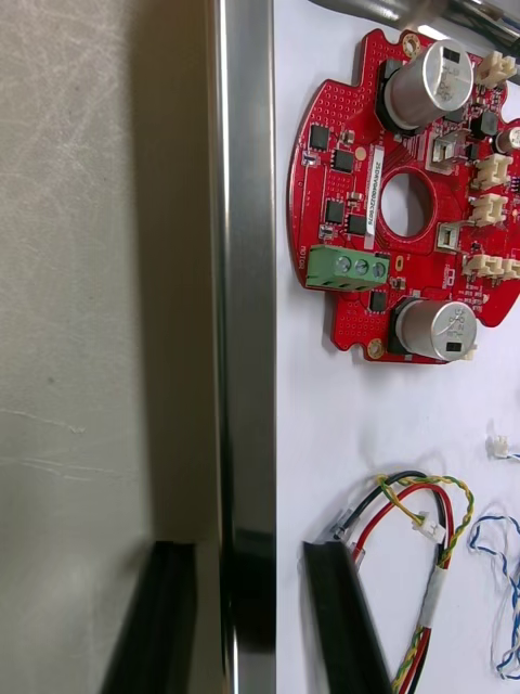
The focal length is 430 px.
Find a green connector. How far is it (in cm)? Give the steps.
Location: (324, 266)
Endpoints: (307, 264), (387, 273)
Size in the image = √((387 − 307)² + (273 − 264)²) = 81 px
Physical size ≈ 2.1 cm
Depth = focal length × physical size ÷ size in the image = 430 × 2.1 ÷ 81 = 11.1 cm
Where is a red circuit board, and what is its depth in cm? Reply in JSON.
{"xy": [421, 268], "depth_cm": 13.0}
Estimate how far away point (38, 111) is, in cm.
8.0
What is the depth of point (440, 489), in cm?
15.6
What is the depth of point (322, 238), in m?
0.116
